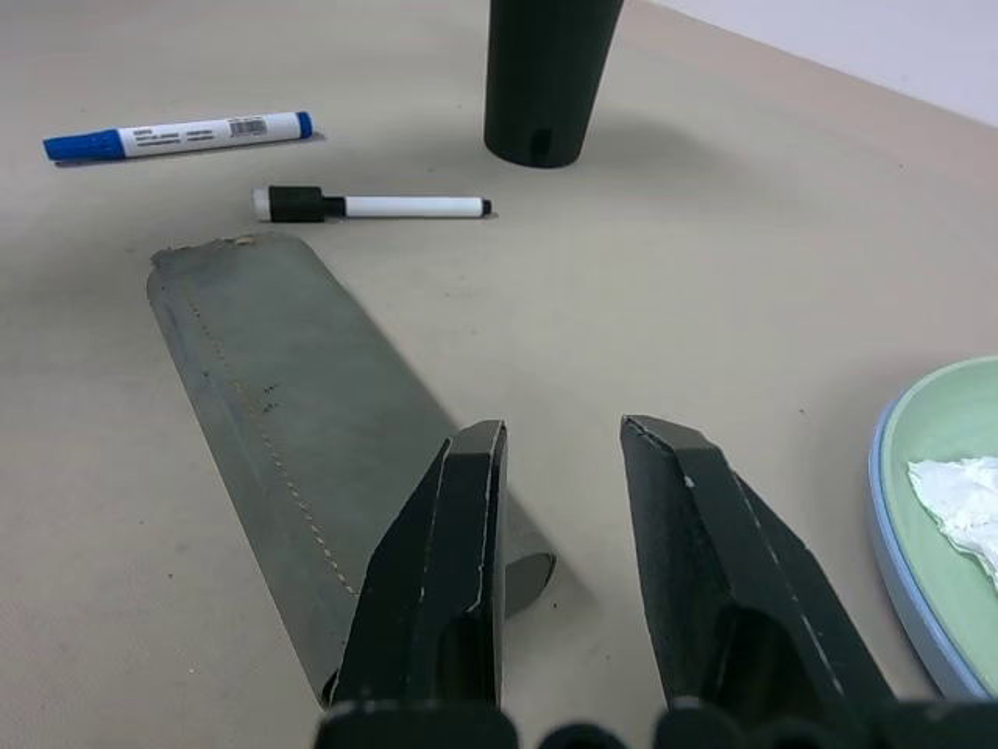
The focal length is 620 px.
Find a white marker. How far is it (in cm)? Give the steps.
Position in the image: (275, 203)
Edges: (254, 204), (490, 204)
Size in the image = 490 − 254 = 236 px
Real size ≈ 10.4 cm
Distance = focal length × real size ÷ size in the image = 620 × 10.4 ÷ 236 = 27.3 cm
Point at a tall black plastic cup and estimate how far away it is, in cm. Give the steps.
Position in the image: (549, 46)
Edges: (486, 79), (597, 85)
Size in the image = √((597 − 486)² + (85 − 79)²) = 111 px
Real size ≈ 5.9 cm
Distance = focal length × real size ÷ size in the image = 620 × 5.9 ÷ 111 = 33.0 cm
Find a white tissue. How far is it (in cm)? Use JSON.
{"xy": [958, 492], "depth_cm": 16.7}
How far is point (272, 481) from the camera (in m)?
0.139
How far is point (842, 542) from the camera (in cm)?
17.6
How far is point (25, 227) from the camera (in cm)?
24.4
